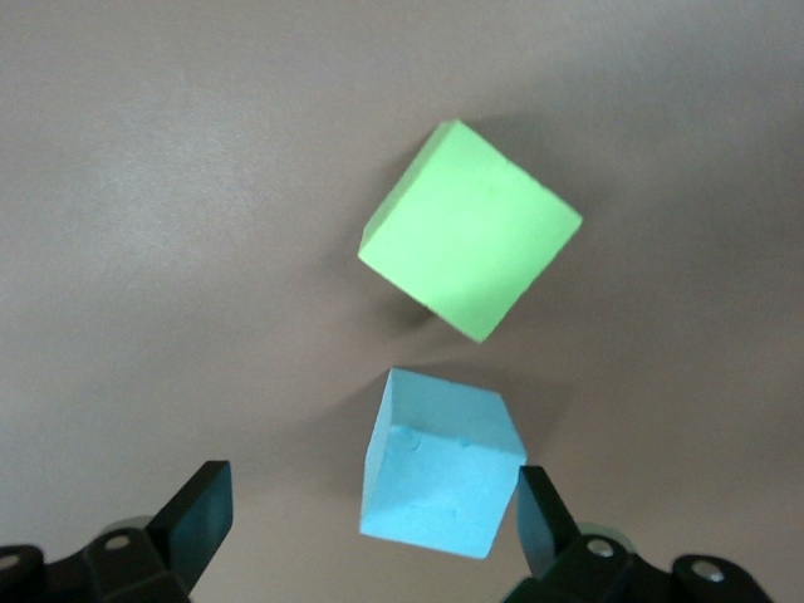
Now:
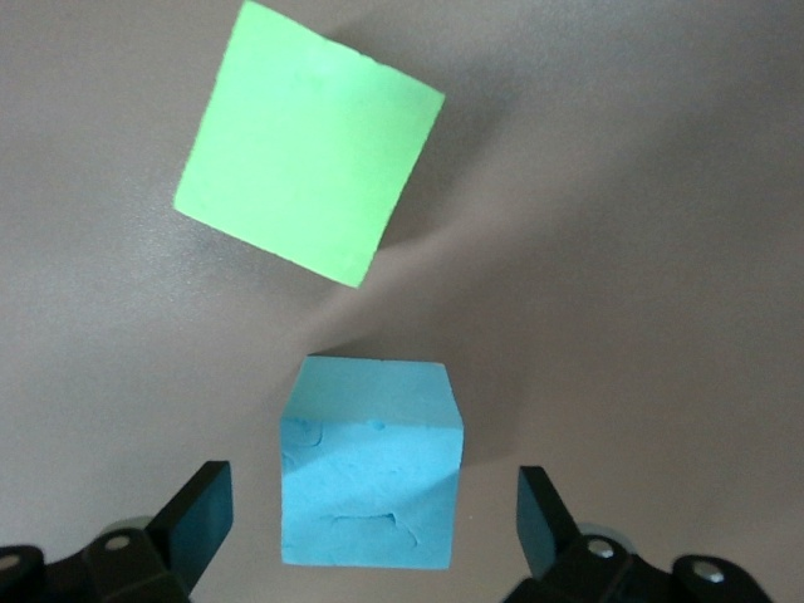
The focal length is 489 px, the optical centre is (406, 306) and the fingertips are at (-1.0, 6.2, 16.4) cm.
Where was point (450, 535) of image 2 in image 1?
[493, 534]
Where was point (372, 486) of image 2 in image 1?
[446, 487]
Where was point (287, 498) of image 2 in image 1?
[378, 483]
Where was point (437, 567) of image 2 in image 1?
[477, 555]
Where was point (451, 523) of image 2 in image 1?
[497, 524]
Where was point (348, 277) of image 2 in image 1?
[476, 332]
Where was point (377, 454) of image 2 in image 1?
[457, 464]
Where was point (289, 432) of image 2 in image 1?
[396, 436]
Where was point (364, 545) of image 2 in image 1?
[426, 530]
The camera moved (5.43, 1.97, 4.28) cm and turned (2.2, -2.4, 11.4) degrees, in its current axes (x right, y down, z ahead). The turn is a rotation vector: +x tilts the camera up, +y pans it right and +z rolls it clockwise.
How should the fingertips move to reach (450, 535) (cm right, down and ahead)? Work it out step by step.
Same point in image 1: (493, 534)
Lens distortion: small
With the camera's turn undone = (493, 534) rotated by (-2.2, 2.4, -11.4) degrees = (563, 535)
Parallax in x = 563 - 450 = 113 px
Pixels from centre = 563 - 406 = 157 px
Depth = (focal length * move right - pixels from centre * move ahead) / parallax = (489 * 5.43 - 157 * 4.28) / 113 = (2655.27 - 671.96) / 113 = 1983.31 / 113 = 17.6 cm
Right of the camera = (x - centre x) * depth / focal length = (450 - 406) * 17.6 / 489 = 1.6 cm
Down from the camera = (y - centre y) * depth / focal length = (535 - 306) * 17.6 / 489 = 8.2 cm
From the fingertips = (right, down, depth) - fingertips = (1.6, 8.2, 17.6) - (-1.0, 6.2, 16.4) = (2.6, 2.0, 1.2) cm
Between the fingers? no
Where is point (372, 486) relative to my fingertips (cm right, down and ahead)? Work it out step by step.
Same point in image 1: (446, 487)
Lens distortion: small
With the camera's turn undone = (446, 487) rotated by (-2.2, 2.4, -11.4) degrees = (505, 496)
Parallax in x = 505 - 372 = 133 px
Pixels from centre = 505 - 406 = 99 px
Depth = (focal length * move right - pixels from centre * move ahead) / parallax = (489 * 5.43 - 99 * 4.28) / 133 = (2655.27 - 423.72) / 133 = 2231.55 / 133 = 16.8 cm
Right of the camera = (x - centre x) * depth / focal length = (372 - 406) * 16.8 / 489 = -1.2 cm
Down from the camera = (y - centre y) * depth / focal length = (486 - 306) * 16.8 / 489 = 6.2 cm
From the fingertips = (right, down, depth) - fingertips = (-1.2, 6.2, 16.8) - (-1.0, 6.2, 16.4) = (-0.2, 0.0, 0.4) cm
Between the fingers? yes
